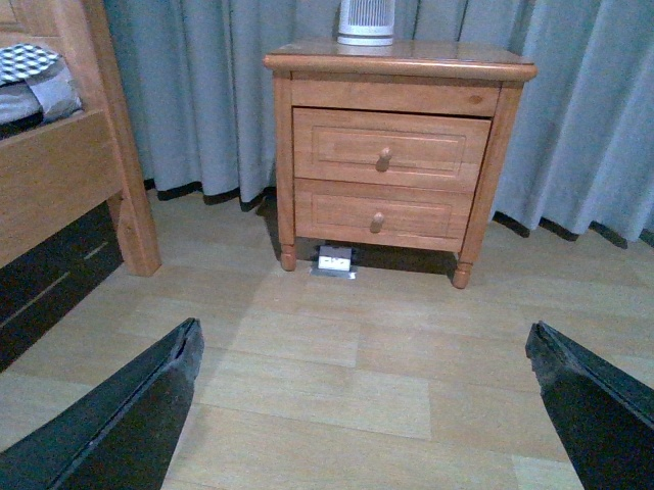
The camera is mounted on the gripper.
- Is the point at (184, 77) less than 0.7 m away from where the picture was taken?
- No.
- At what distance from the camera does the point at (230, 460) appear? In metres, please. Reply in plain English.
- The point at (230, 460) sits 0.590 m from the camera.
- how far apart the point at (548, 166) and the point at (217, 300)
In metres, please. Reply in plain English.
- distance from the point at (548, 166) to the point at (217, 300) is roughly 0.876 m
- What's the depth of the point at (217, 300) in this frame? In metres, please. Reply in plain English.
- The camera is separated from the point at (217, 300) by 0.887 m.
- Which object, the point at (80, 449) or the point at (548, 166), has more distance to the camera? Reply in plain English.
- Of the pair the point at (80, 449) and the point at (548, 166), the one farther out is the point at (548, 166).
- Need the farther of the point at (579, 211) and the point at (507, 49) from the camera. Reply in plain English.
- For the point at (579, 211) versus the point at (507, 49), the deeper object is the point at (579, 211).
- How much is the distance from the point at (184, 77) to the point at (579, 211)? In metres, please. Reply in plain English.
- The segment joining the point at (184, 77) and the point at (579, 211) has a length of 1.114 m.
- Measure the point at (80, 449) to the point at (230, 460), straight line. In metres, please. Reply in plain English.
- distance from the point at (80, 449) to the point at (230, 460) is roughly 0.606 m
